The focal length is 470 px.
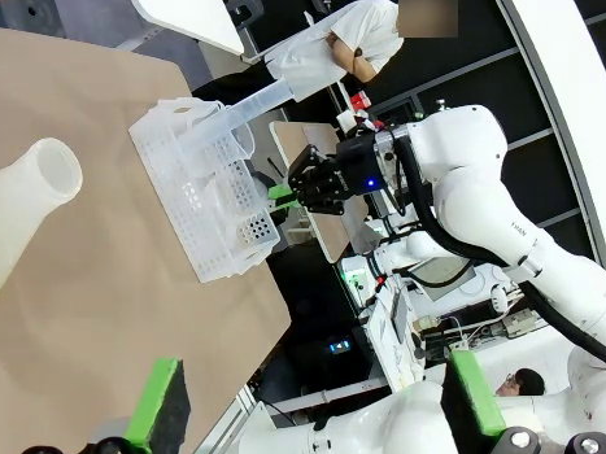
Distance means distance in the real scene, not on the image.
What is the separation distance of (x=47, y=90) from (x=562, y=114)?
4.79 metres

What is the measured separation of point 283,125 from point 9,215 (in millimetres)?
1637

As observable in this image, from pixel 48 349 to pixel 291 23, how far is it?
4.80 metres

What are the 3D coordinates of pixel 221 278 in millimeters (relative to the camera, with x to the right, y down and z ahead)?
(-135, 84, 762)

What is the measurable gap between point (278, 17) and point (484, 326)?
381.7cm

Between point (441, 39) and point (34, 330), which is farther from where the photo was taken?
point (441, 39)

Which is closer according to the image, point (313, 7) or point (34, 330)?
point (34, 330)

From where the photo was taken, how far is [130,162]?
65.1 cm

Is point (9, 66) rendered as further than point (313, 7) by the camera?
No

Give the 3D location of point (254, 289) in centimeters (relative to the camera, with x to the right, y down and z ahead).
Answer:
(-8.9, 11.6, 86.2)

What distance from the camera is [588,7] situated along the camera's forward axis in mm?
3844

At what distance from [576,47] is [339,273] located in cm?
394.0

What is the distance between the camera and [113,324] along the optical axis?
1.653 ft

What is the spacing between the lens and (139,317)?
1.808 feet

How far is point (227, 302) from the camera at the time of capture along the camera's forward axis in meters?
0.75

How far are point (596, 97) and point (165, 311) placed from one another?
489.3 cm

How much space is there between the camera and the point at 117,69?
0.70 metres

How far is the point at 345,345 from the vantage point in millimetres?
2681

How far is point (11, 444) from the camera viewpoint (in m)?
0.32

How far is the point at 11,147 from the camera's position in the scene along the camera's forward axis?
44.5 centimetres

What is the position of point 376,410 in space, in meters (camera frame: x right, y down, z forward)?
(0.129, 0.324, 0.779)

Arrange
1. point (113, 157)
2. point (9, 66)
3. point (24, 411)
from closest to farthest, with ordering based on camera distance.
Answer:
point (24, 411)
point (9, 66)
point (113, 157)

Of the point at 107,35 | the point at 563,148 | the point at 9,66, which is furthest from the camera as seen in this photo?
the point at 563,148
